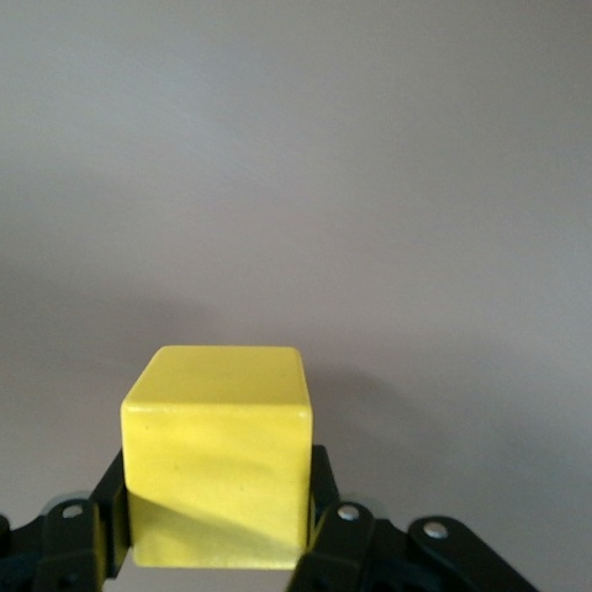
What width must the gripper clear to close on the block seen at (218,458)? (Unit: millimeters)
Approx. 47 millimeters.

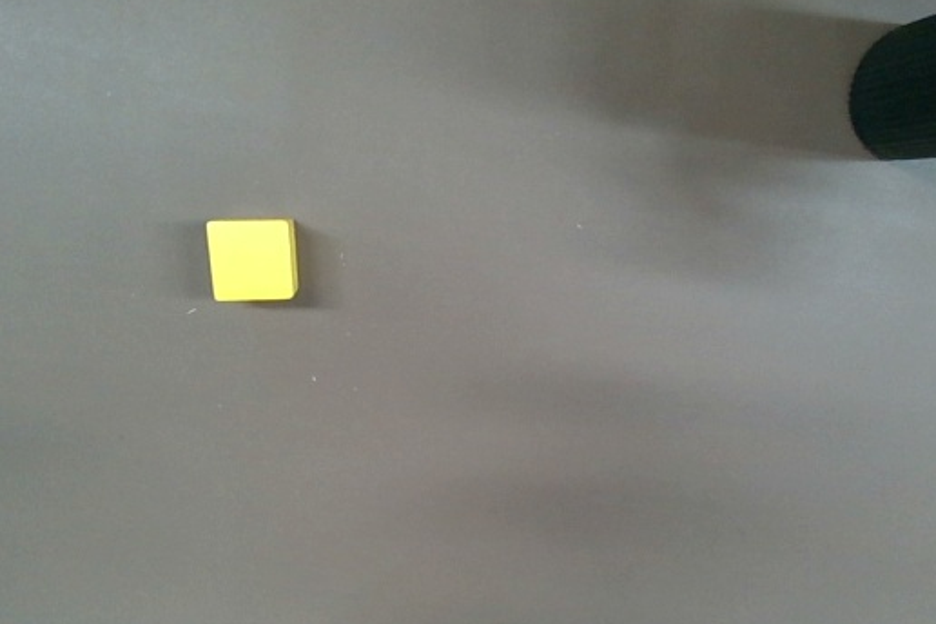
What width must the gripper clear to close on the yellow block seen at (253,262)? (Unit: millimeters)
Approx. 55 millimeters.

